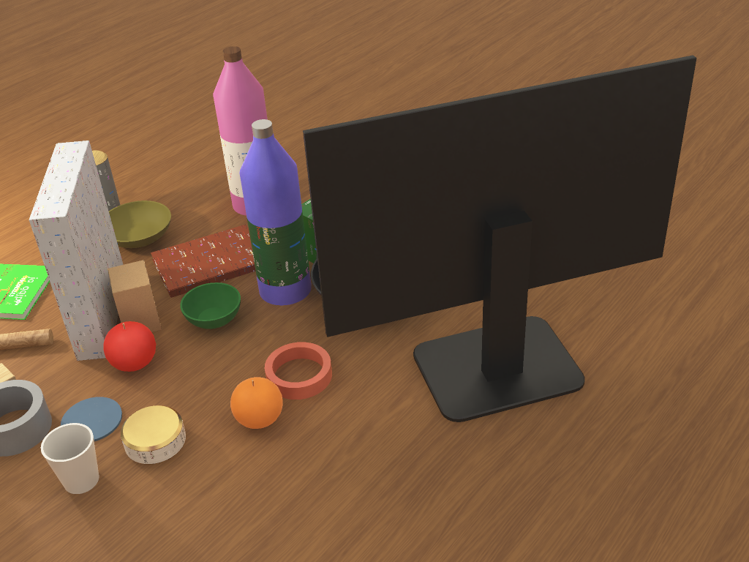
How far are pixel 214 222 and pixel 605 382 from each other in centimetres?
77.9

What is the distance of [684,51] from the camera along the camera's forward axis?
2.194 m

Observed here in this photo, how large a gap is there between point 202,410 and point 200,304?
0.761 feet

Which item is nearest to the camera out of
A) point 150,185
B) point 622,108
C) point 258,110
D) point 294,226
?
point 622,108

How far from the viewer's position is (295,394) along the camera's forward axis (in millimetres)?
1358

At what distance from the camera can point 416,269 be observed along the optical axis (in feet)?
4.030

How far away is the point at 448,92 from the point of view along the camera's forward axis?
82.47 inches

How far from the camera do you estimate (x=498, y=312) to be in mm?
1282

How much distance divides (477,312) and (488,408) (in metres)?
0.221

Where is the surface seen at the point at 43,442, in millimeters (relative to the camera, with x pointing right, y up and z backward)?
(-432, -211, -1220)

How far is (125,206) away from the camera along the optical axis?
5.691 ft

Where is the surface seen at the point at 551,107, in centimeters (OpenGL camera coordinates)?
(21.6, 21.1, -114.0)

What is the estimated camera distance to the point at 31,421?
1.299 meters

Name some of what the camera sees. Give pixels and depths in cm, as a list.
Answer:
- monitor (495, 218): 121.1 cm
- bottle (275, 219): 143.1 cm

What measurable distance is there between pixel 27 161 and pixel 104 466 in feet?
2.983

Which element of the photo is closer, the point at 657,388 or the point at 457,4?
the point at 657,388

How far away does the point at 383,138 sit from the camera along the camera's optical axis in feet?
3.594

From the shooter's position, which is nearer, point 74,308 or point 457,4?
point 74,308
